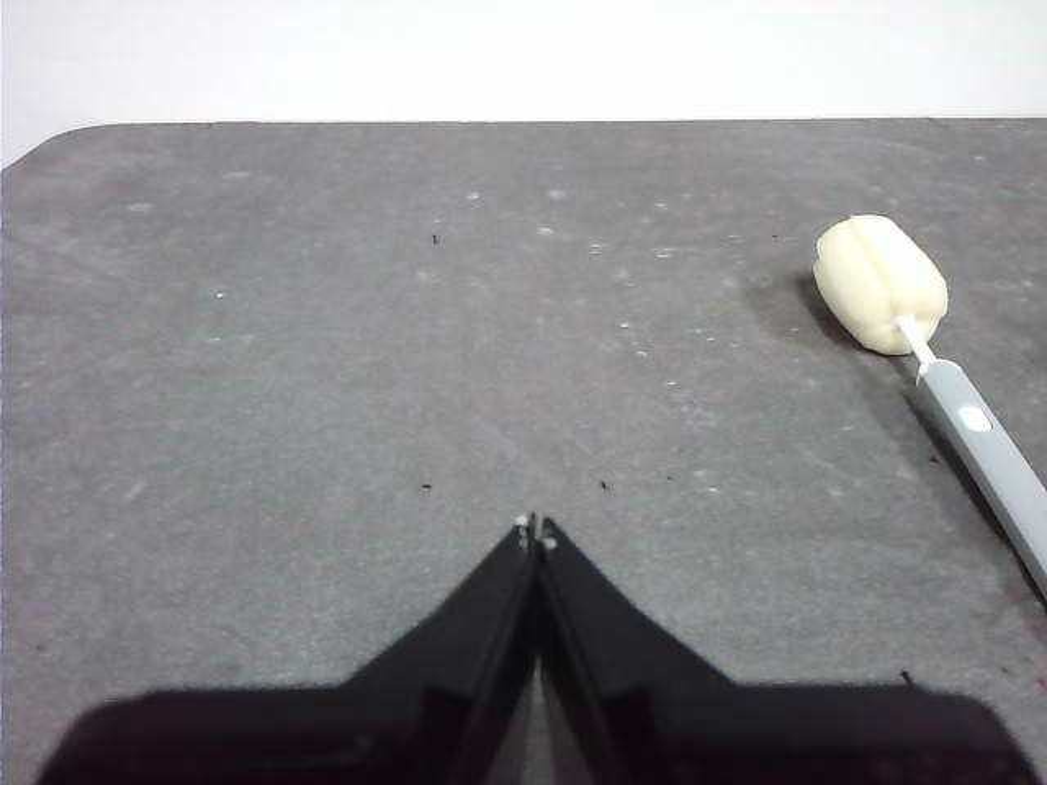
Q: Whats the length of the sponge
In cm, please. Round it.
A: 8 centimetres.
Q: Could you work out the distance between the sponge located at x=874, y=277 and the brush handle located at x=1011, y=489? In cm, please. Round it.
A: 13 centimetres.
